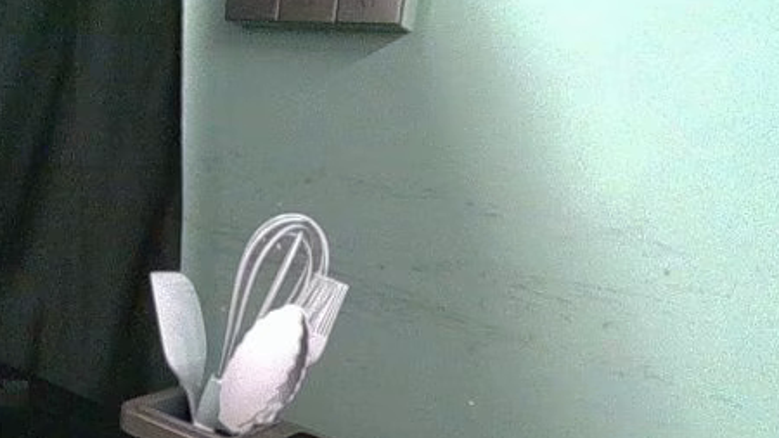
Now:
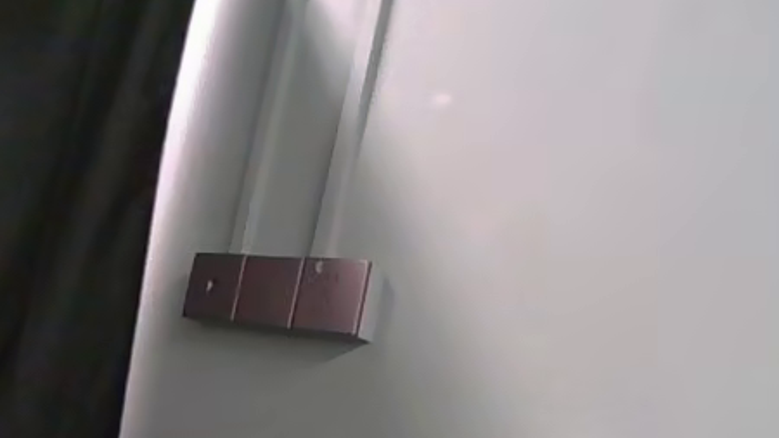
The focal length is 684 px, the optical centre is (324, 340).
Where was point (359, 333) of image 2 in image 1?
[402, 22]
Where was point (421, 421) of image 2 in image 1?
[460, 103]
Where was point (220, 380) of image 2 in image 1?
[268, 82]
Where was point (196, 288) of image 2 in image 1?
out of view
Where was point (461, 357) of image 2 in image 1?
[498, 39]
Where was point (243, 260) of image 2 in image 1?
out of view
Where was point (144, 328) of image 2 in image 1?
[187, 35]
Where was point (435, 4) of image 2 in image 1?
out of view
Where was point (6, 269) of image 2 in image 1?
out of view
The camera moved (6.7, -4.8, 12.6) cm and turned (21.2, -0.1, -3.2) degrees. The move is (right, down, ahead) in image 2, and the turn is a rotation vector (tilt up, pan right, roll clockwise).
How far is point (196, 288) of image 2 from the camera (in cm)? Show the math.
In image 1: out of view, so can't triangulate
Depth by eye ≈ 87.9 cm
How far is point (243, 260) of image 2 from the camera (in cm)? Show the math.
In image 1: out of view, so can't triangulate
Depth by eye ≈ 85.3 cm
